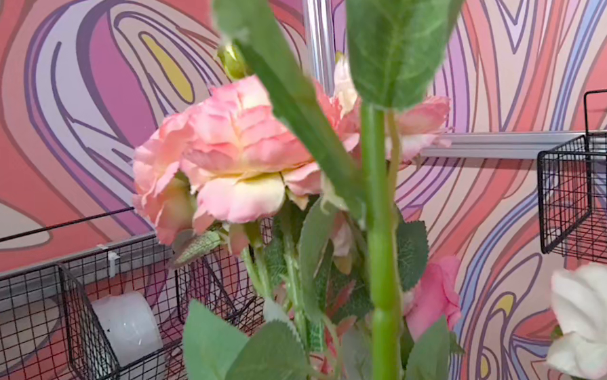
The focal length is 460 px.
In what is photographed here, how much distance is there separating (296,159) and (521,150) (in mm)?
468

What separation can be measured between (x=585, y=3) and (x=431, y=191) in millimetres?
326

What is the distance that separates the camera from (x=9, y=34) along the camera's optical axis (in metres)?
0.531

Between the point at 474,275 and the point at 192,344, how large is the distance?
0.581 metres

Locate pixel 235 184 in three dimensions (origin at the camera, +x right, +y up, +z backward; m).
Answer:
(-0.023, 0.002, -0.169)

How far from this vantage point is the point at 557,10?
0.510m

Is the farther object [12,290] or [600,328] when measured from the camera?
[12,290]

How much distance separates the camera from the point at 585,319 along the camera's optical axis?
0.589 ft

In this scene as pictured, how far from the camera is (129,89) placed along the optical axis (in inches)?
24.02

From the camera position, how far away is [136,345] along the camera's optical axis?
46.8 cm

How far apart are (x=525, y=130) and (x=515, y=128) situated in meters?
0.015

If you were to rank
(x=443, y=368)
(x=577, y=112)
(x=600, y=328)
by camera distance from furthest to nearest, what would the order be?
1. (x=577, y=112)
2. (x=443, y=368)
3. (x=600, y=328)

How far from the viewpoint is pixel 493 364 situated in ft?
2.163

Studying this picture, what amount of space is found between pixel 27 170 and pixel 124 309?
0.188 m

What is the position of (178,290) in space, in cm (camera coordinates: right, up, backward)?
(-16.0, -12.3, -65.3)

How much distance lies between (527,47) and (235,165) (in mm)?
523

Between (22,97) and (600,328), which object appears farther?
(22,97)

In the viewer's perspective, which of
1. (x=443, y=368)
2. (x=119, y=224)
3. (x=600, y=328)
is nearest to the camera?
(x=600, y=328)

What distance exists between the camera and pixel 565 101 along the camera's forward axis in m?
0.520

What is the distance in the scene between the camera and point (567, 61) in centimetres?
51.1

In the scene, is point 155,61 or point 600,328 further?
point 155,61

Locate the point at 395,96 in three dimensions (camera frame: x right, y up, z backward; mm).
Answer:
(16, 16, -78)

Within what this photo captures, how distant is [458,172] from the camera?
2.143 feet
